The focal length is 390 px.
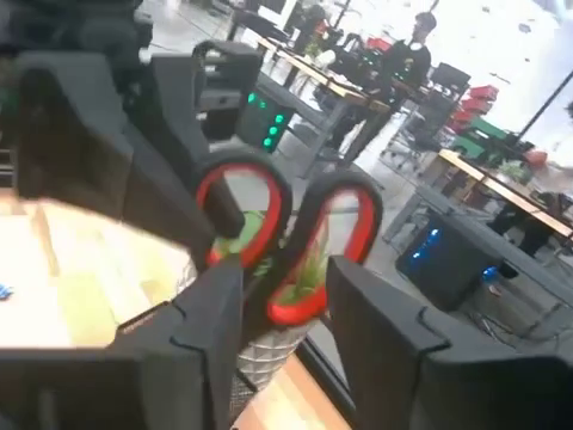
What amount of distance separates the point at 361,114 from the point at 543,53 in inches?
61.64

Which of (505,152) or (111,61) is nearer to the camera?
(111,61)

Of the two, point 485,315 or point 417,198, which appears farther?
point 417,198

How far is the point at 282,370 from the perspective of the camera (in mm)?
449

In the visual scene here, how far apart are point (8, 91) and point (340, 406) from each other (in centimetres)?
44.3

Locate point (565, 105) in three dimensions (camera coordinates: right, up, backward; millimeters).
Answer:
(2093, 825, -3126)

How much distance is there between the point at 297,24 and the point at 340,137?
123.9 centimetres

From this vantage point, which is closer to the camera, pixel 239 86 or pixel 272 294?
pixel 272 294

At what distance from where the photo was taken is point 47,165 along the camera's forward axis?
130mm

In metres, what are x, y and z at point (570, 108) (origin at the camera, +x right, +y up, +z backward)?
(2.084, 0.790, -3.064)

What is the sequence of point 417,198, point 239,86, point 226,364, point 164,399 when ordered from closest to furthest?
point 164,399 < point 226,364 < point 239,86 < point 417,198

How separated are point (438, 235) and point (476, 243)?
0.803 feet

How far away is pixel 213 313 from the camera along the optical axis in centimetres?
6.8

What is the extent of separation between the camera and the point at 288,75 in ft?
13.024

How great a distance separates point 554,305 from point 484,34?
7.866ft

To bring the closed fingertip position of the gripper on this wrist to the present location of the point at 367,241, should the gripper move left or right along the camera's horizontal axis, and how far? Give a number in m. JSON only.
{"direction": "right", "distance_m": 0.029}

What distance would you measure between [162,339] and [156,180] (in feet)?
0.257

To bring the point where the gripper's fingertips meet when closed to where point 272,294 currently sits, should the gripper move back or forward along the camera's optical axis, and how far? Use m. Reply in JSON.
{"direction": "forward", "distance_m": 0.026}

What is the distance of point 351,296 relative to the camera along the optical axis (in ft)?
0.284

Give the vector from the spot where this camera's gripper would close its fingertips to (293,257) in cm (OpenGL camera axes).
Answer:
(0.3, 0.4, -2.2)

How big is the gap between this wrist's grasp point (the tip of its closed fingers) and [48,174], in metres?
0.095

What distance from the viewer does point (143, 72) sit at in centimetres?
15.3

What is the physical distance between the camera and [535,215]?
105.13 inches

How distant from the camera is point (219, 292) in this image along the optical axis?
77mm

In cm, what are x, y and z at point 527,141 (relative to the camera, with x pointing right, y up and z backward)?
(187.3, 57.5, -321.5)

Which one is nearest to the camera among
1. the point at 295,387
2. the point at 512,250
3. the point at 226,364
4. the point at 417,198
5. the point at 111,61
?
the point at 226,364

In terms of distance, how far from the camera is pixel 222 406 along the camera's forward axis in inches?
3.15
